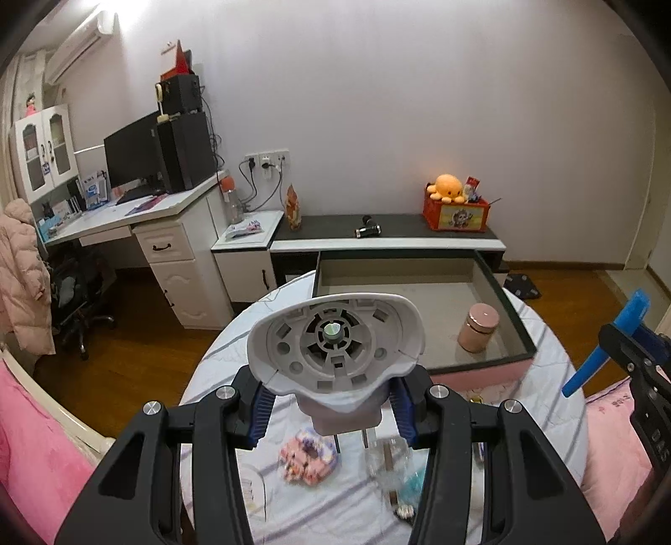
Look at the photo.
How much distance separates the camera from point (459, 310) in inches? Roughly is fine. Digits only. 14
How much distance separates the camera from point (529, 351) in inches? Roughly is fine. Digits only. 9
How much distance separates the camera from point (263, 229) in inches? Roughly is fine. Digits only. 49
How much distance separates the camera from point (509, 208) in inches? Roughly is fine. Digits only. 52
How much distance separates the camera from point (487, 271) in inches? Roughly is fine. Digits only. 14
How much distance separates the camera from point (196, 130) in inches? Roughly is fine. Digits only. 39
the camera and point (279, 247) more than 20 inches apart? Reply YES or NO. YES
Distance between point (509, 208) and point (196, 130) please
(in inches) Roughly is fine. Digits only. 72
